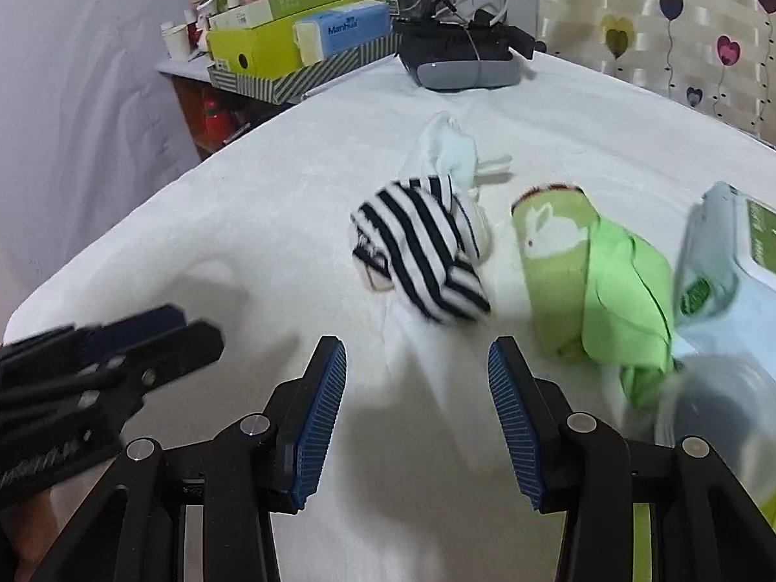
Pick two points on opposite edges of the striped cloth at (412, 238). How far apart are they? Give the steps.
Real span ≈ 6.5 cm
Edge pixels: (400, 182), (429, 319)
Span in pixels = √((429 - 400)² + (319 - 182)²) = 140 px
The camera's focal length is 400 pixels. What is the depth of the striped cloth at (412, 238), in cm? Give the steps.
Distance = focal length · real span / span in pixels = 400 · 6.5 / 140 = 18.6 cm
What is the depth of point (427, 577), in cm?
12.6
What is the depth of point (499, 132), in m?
0.361
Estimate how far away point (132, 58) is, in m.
0.763
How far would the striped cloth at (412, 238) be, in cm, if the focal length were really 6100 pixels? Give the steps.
Distance = focal length · real span / span in pixels = 6100 · 6.5 / 140 = 283.2 cm
